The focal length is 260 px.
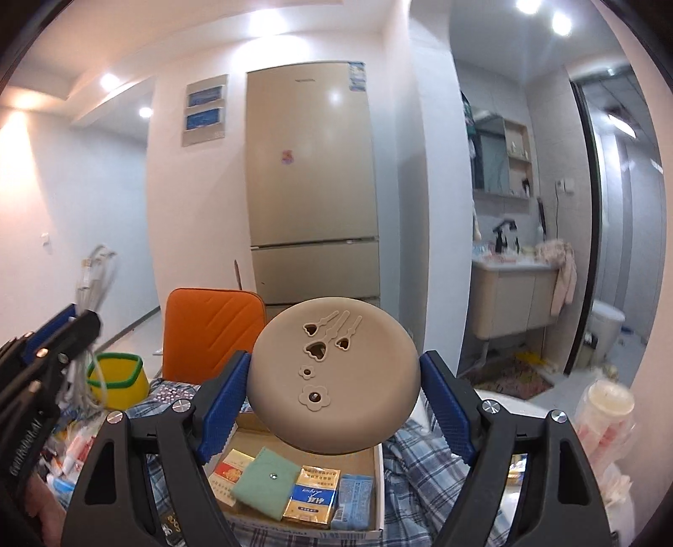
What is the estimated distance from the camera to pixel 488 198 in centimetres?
146.8

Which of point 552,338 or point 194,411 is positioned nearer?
point 194,411

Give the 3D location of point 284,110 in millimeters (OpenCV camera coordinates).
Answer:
(-209, -703, 863)

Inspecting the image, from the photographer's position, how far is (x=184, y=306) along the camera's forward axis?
1.969ft

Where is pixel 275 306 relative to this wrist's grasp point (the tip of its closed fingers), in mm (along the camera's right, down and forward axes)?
(-256, 57, 937)

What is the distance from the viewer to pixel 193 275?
151.8 centimetres

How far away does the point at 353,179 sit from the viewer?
954 mm

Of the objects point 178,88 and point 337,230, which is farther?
point 178,88

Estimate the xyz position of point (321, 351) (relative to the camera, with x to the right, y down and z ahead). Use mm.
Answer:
(-7, 31, 115)

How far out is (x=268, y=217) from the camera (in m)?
0.97

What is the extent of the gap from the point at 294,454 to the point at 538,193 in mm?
2201

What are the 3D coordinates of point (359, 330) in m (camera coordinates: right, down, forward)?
(0.011, 0.022, 0.123)

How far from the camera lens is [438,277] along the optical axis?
114.7 cm

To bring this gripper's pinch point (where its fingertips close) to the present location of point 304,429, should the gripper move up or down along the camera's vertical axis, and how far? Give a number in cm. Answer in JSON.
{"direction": "down", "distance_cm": 1.9}

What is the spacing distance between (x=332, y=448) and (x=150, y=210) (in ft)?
6.24

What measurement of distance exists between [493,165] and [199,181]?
1.94 metres

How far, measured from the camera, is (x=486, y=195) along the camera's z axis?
1.46 m

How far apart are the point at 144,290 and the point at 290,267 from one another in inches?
114.02

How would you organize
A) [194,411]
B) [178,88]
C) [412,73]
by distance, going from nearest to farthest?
1. [194,411]
2. [412,73]
3. [178,88]

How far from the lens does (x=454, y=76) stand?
88.8 centimetres

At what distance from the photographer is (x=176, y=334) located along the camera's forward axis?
0.60 meters

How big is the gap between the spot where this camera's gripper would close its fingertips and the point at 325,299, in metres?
0.03

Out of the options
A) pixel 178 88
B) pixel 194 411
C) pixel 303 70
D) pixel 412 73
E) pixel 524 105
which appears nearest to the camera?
pixel 194 411

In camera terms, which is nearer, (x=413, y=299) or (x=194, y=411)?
(x=194, y=411)

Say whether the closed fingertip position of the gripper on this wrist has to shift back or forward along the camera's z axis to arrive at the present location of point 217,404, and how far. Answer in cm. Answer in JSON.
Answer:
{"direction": "back", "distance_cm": 5.4}

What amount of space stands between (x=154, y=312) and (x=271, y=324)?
150.31 inches

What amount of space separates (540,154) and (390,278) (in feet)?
5.24
